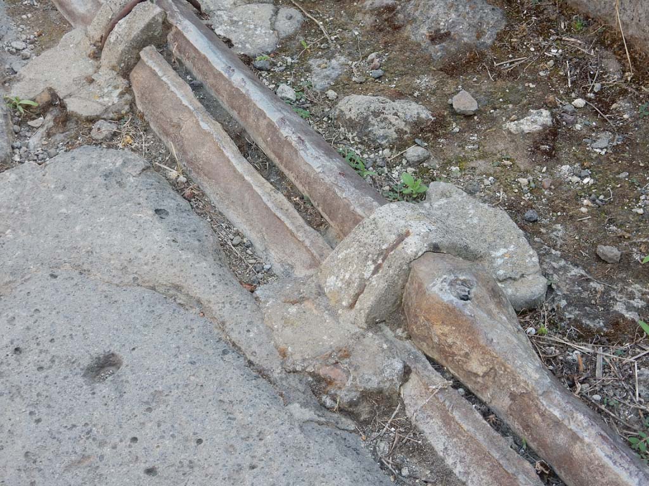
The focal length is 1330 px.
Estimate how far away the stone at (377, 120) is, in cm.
239.9
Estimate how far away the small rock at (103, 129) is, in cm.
279.7
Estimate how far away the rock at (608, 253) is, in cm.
247.3
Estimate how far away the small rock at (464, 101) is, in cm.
287.6
